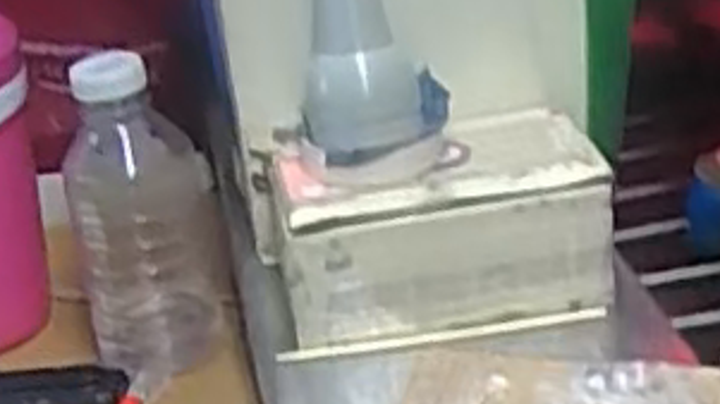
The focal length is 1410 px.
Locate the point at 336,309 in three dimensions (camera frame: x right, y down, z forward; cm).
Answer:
(-1.4, 6.3, 82.1)

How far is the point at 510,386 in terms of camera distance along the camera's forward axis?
30.72 inches

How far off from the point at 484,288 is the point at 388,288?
5.6 cm

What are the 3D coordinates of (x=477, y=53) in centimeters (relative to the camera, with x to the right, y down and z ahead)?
(8.4, -10.6, 100.2)

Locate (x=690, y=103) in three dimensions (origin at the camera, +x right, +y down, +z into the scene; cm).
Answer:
(26.7, -7.9, 113.1)

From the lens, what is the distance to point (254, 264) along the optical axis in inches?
37.15

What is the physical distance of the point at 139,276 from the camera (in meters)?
0.990

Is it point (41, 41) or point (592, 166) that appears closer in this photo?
point (592, 166)

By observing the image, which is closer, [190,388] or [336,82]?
[336,82]

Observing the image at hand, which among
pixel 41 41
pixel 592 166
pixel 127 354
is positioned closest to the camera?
pixel 592 166

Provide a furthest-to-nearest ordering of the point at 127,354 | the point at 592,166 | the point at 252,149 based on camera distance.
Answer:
1. the point at 127,354
2. the point at 252,149
3. the point at 592,166

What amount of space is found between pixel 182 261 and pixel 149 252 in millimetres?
52

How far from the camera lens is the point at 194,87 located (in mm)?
1131

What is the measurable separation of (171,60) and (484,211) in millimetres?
405

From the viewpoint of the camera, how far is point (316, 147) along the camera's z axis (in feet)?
2.748

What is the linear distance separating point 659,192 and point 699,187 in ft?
0.183

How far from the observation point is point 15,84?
3.110ft

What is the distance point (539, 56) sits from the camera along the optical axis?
98.9 cm

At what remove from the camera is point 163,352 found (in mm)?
1017

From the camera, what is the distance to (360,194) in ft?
2.659

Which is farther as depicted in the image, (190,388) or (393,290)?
(190,388)

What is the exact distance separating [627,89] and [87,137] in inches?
17.64
